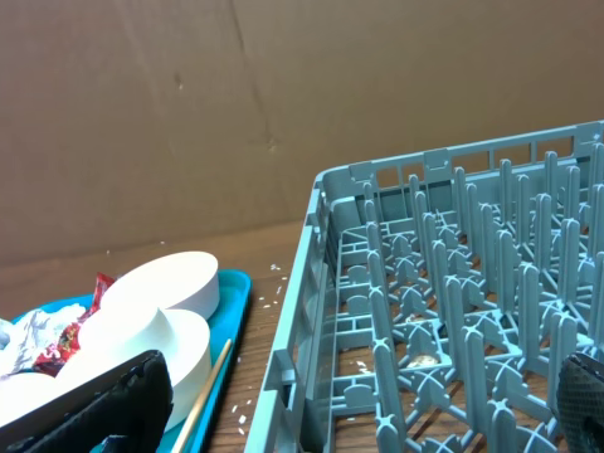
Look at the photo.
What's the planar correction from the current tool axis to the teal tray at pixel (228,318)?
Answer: You'd move 142 mm left and 195 mm down.
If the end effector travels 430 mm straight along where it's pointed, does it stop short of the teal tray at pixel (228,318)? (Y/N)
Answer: N
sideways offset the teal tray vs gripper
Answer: 142 mm left, approximately.
